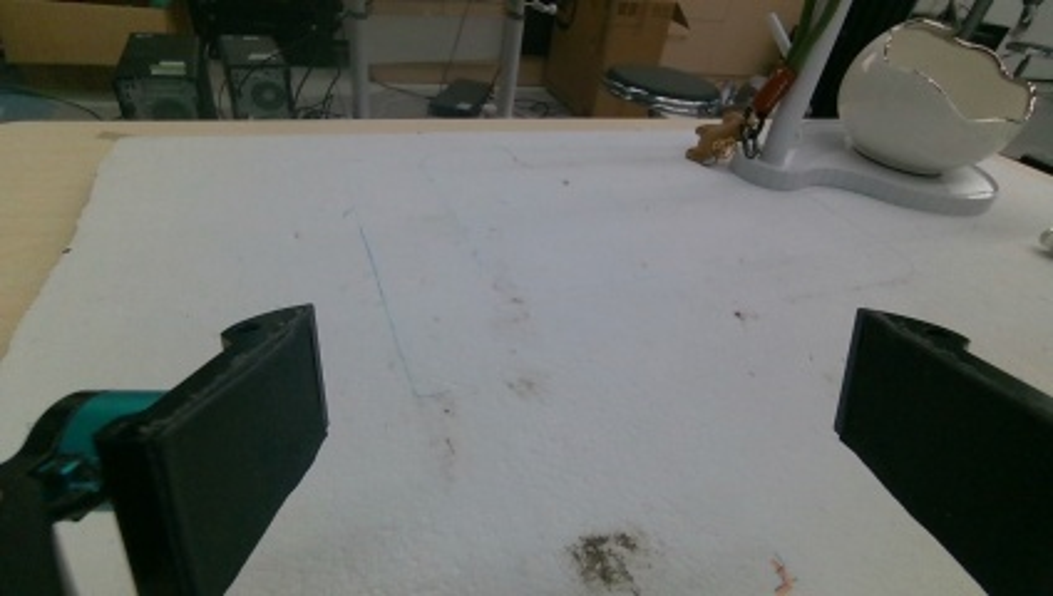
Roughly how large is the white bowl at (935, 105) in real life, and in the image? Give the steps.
Physical size ~ 12.5 cm
Edges: (855, 62), (1002, 145)
Size in the image = sqrt((1002 - 855)**2 + (145 - 62)**2) = 169 px
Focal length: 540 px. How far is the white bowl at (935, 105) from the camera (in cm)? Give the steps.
Distance from the camera = focal length * physical size / size in the image = 540 * 12.5 / 169 = 39.9 cm
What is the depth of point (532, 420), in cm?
20.1
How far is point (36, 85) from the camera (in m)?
1.918
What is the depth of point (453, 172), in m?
0.359
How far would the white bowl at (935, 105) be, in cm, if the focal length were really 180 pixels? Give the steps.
Distance from the camera = focal length * physical size / size in the image = 180 * 12.5 / 169 = 13.3 cm
